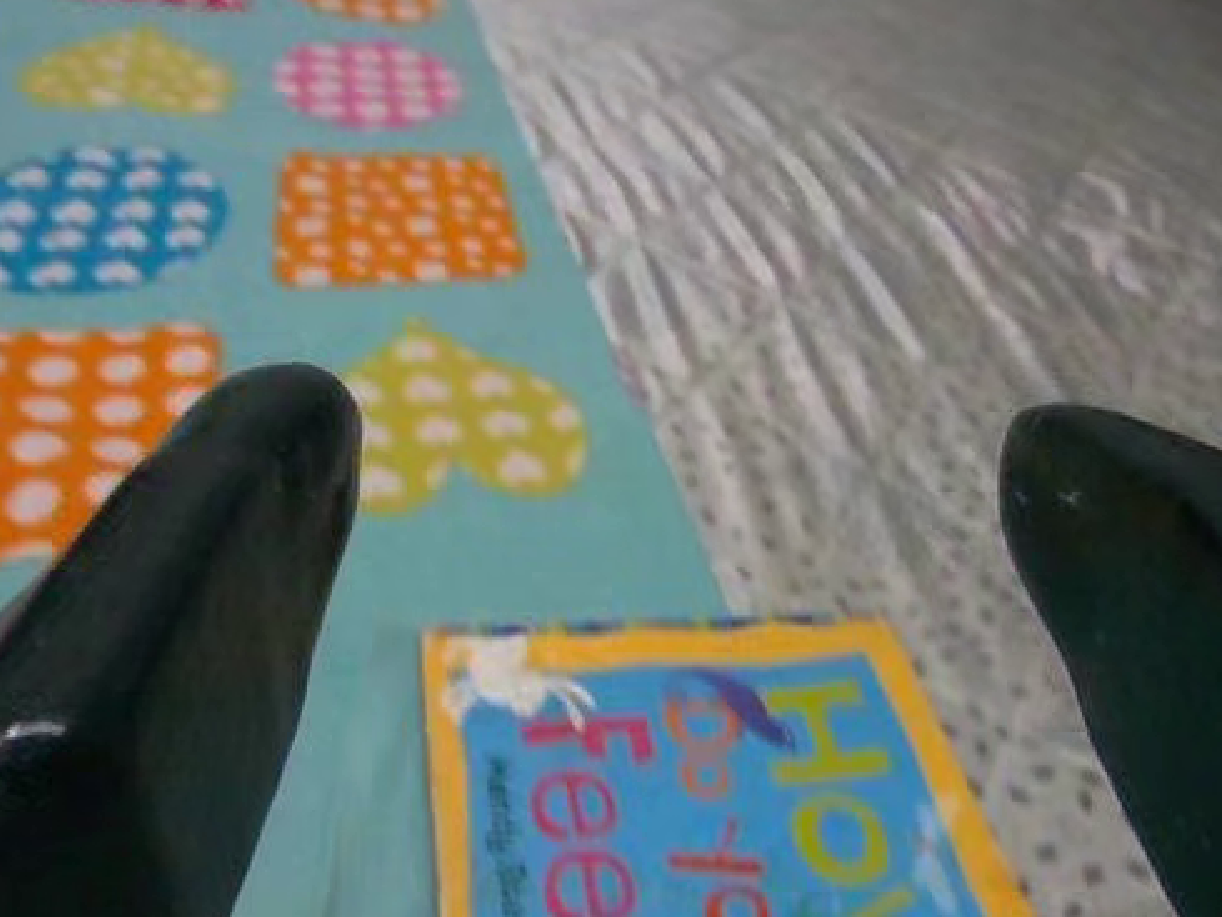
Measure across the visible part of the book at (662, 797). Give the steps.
True size ≈ 18.3 cm
Endpoints: (433, 797), (973, 797)
Apparent size = 973 - 433 = 540 px
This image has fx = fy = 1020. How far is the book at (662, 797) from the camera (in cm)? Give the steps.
Depth = focal length · true size / apparent size = 1020 · 18.3 / 540 = 34.6 cm
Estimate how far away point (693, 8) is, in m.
0.925
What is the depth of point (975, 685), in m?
0.396
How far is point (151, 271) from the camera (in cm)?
50.2
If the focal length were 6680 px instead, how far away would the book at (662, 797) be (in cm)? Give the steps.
Depth = focal length · true size / apparent size = 6680 · 18.3 / 540 = 226.4 cm
